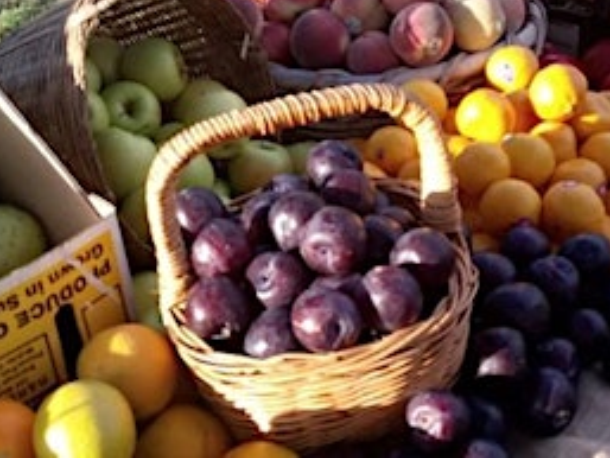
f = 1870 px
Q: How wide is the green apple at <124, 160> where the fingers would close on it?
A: I'd say 0.06 meters.
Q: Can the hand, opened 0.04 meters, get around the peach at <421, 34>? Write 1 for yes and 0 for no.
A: 0
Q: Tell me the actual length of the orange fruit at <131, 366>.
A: Around 0.08 meters long.
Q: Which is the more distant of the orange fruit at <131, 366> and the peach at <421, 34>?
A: The peach is deeper.
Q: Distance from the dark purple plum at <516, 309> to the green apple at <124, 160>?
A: Roughly 0.38 meters.
